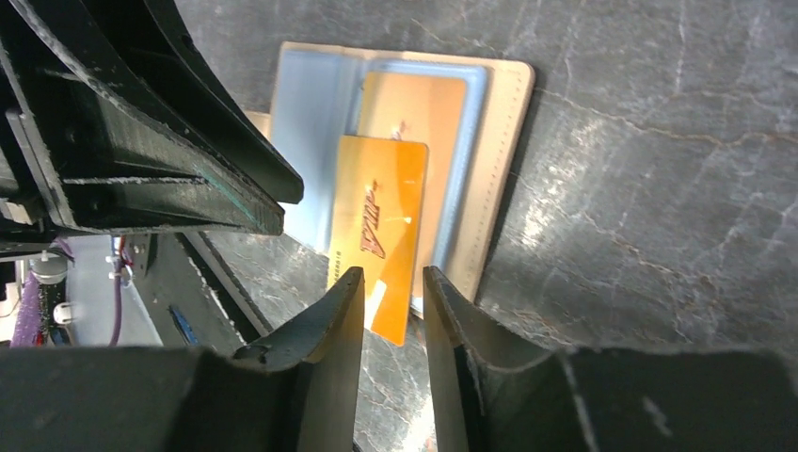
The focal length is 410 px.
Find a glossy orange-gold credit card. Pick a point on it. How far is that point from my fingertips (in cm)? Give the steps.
Where the fingertips would meet: at (393, 274), depth ~ 14.9 cm
Glossy orange-gold credit card: at (380, 164), depth ~ 17.5 cm
Forward = object depth - fingertip depth = 17.5 - 14.9 = 2.6 cm
Right of the fingertips ~ -0.6 cm
Down from the fingertips ~ -4.4 cm
Straight-line distance = sqrt(forward**2 + right**2 + down**2) = sqrt(2.6**2 + (-0.6)**2 + (-4.4)**2) = 5.1 cm
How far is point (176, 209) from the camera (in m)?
0.168
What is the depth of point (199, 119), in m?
0.174
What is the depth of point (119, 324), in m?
0.447
